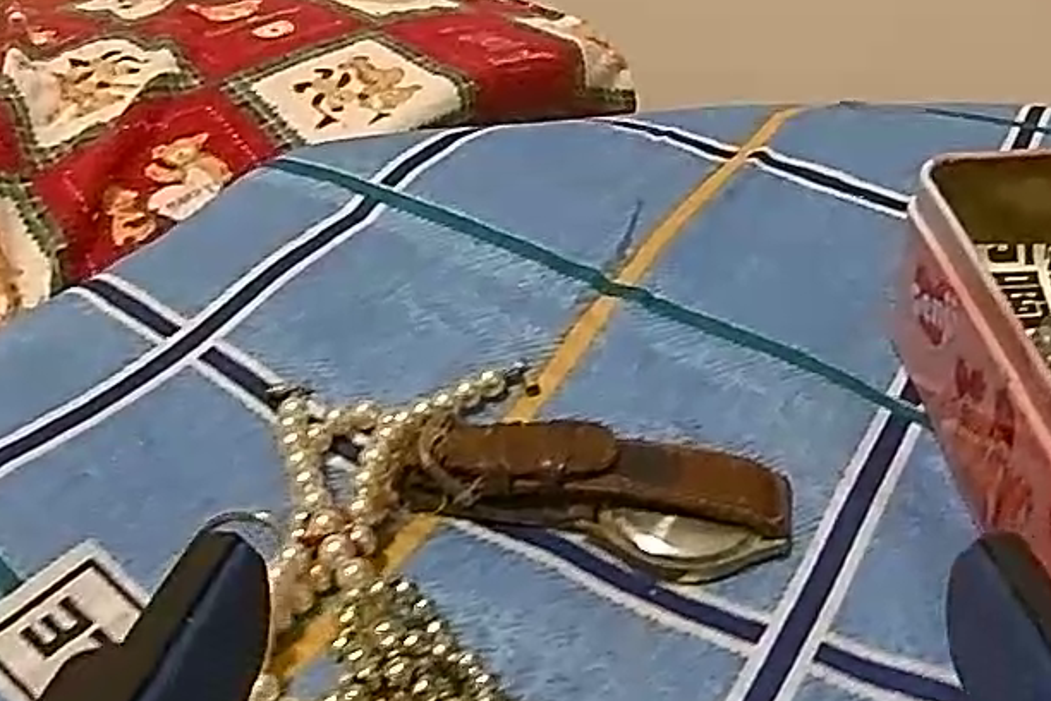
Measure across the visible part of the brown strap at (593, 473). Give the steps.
True size ≈ 7.6 cm
Opposite edges: (422, 461), (789, 487)
Size in the image = sqrt((789 - 422)^2 + (487 - 461)^2) = 368 px
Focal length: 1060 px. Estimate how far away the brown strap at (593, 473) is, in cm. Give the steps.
Distance = focal length * true size / size in the image = 1060 * 7.6 / 368 = 21.9 cm
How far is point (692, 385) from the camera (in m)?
0.248
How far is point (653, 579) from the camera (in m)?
0.204
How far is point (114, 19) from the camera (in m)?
0.467
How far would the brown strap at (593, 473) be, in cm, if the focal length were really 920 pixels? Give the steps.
Distance = focal length * true size / size in the image = 920 * 7.6 / 368 = 19.0 cm
